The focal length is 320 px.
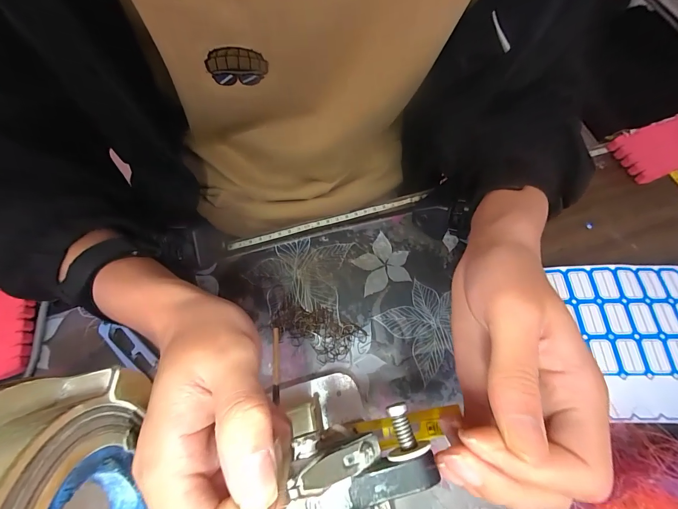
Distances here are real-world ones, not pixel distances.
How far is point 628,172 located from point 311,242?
1.135 feet

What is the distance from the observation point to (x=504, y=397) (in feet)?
0.427

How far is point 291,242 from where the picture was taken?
31.8cm

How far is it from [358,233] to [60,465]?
0.851 ft

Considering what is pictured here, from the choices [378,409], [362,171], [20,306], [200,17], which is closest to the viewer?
[200,17]

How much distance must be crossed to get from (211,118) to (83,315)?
0.218m

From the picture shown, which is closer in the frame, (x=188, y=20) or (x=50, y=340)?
(x=188, y=20)

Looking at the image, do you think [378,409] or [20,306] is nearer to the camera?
[378,409]

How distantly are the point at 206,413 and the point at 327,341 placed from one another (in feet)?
0.502

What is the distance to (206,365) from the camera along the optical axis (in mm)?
138

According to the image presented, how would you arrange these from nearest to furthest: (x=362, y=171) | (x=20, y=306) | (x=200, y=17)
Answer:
(x=200, y=17)
(x=20, y=306)
(x=362, y=171)

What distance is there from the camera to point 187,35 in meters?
0.226

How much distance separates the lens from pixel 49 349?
0.283 m

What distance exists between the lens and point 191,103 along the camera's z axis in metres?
0.293

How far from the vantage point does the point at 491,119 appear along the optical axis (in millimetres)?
273

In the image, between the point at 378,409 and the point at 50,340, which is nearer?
the point at 378,409

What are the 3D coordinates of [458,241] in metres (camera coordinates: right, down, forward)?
(0.116, -0.012, 0.314)

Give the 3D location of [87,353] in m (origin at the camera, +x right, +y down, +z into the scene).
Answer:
(-0.219, 0.086, 0.280)

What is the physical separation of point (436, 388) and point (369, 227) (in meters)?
0.158

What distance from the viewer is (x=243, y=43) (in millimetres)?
237

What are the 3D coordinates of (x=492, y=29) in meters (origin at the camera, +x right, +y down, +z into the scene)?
(0.121, -0.176, 0.253)

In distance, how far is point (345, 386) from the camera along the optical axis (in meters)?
0.246

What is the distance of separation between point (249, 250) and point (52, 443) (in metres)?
0.225
